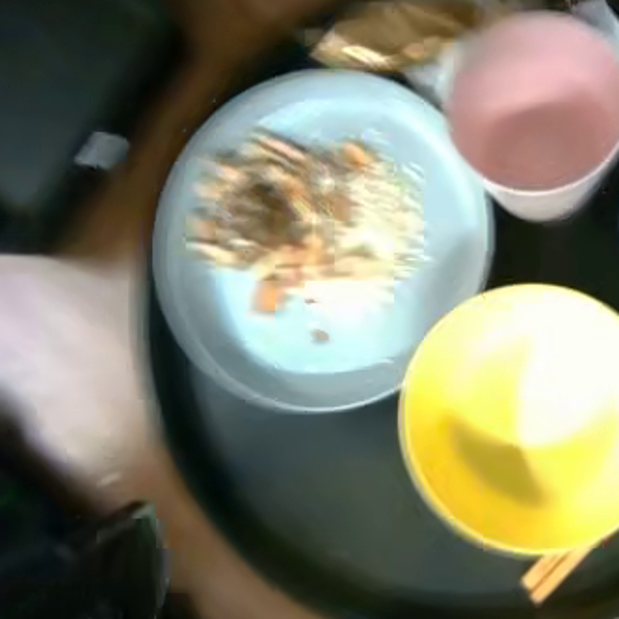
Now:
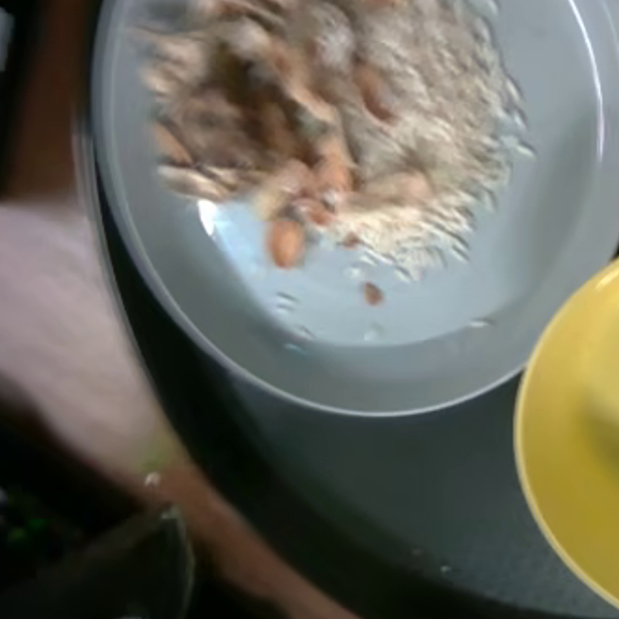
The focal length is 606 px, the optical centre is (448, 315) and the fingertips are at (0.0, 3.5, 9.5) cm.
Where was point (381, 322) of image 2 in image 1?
[324, 357]
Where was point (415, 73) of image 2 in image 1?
[368, 206]
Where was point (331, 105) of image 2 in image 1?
[317, 214]
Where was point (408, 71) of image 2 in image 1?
[364, 204]
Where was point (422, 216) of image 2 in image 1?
[361, 289]
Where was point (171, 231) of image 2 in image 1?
[191, 283]
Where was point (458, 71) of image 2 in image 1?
[393, 209]
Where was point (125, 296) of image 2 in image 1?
[151, 322]
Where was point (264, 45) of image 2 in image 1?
[281, 178]
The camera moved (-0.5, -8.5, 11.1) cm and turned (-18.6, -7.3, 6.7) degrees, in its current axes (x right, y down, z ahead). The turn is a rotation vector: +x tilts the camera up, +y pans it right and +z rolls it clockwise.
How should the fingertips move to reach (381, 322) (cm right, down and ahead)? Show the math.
Match in image 1: (324, 357)
Lens distortion: small
With the camera's turn undone = (324, 357) rotated by (18.6, 7.3, -6.7) degrees = (395, 168)
Disparity in y = 168 - 322 = -154 px
Pixels from centre = 168 - 315 = -147 px
Depth = (focal length * move down - pixels from centre * move ahead) / disparity = (606 * (-8.5) - (-147) * 11.1) / (-154) = (-5151 - (-1631.7)) / (-154) = -3519.3 / (-154) = 22.9 cm
Right of the camera = (x - centre x) * depth / focal length = (381 - 448) * 22.9 / 606 = -2.5 cm
Down from the camera = (y - centre y) * depth / focal length = (322 - 315) * 22.9 / 606 = 0.3 cm
Offset = (right, down, depth) - fingertips = (-2.5, 0.3, 22.9) - (0.0, 3.5, 9.5) = (-2.5, -3.2, 13.4) cm
Is that point where the fingertips would close? no
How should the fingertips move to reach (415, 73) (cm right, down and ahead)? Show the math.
Match in image 1: (368, 206)
Lens distortion: small
With the camera's turn undone = (368, 206) rotated by (18.6, 7.3, -6.7) degrees = (415, -8)
Disparity in y = -8 - 73 = -81 px
Pixels from centre = -8 - 315 = -323 px
Depth = (focal length * move down - pixels from centre * move ahead) / disparity = (606 * (-8.5) - (-323) * 11.1) / (-81) = (-5151 - (-3585.3)) / (-81) = -1565.7 / (-81) = 19.3 cm
Right of the camera = (x - centre x) * depth / focal length = (415 - 448) * 19.3 / 606 = -1.1 cm
Down from the camera = (y - centre y) * depth / focal length = (73 - 315) * 19.3 / 606 = -7.7 cm
Offset = (right, down, depth) - fingertips = (-1.1, -7.7, 19.3) - (0.0, 3.5, 9.5) = (-1.1, -11.2, 9.8) cm
Is that point where the fingertips would close? no
